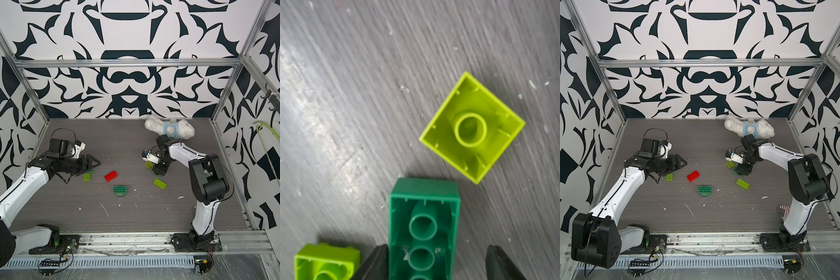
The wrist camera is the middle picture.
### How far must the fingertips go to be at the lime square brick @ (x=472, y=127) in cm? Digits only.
6.0

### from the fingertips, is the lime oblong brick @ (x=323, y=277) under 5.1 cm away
No

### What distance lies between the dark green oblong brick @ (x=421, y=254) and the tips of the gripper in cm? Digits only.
1.1

